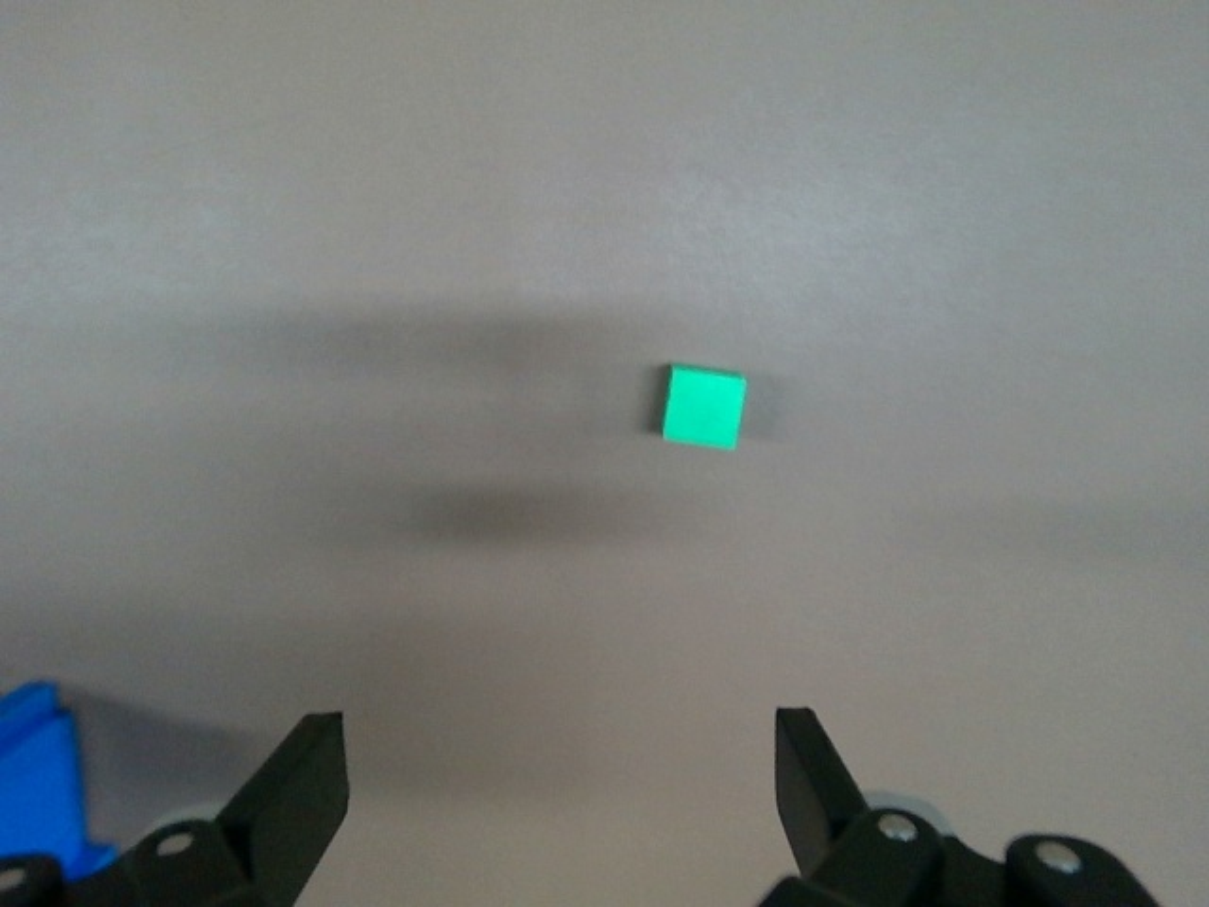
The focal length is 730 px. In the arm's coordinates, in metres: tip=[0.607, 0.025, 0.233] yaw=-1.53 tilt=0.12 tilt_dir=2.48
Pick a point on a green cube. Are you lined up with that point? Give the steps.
Green cube: pixel (703, 414)
Where the gripper would land: (619, 476)
Error right in the image ≈ 0.043 m
Error up in the image ≈ 0.036 m
Image right, in the arm's axes = (cos(yaw), sin(yaw)) = (cos(-1.53), sin(-1.53)) = (0.041, -0.999)
Image up, in the arm's axes = (-sin(yaw), cos(yaw)) = (0.999, 0.041)
Move = error right × image right + error up × image up = 0.043 × (0.041, -0.999) + 0.036 × (0.999, 0.041) = (0.038, -0.041) m
Goal = tip + move = (0.607, 0.025) + (0.038, -0.041) = (0.645, -0.016) m
Length of the move = √(0.038² + (-0.041)²) = 0.056 m
Lined up (within 0.02 m)? 0.056 ≥ 0.02, so no
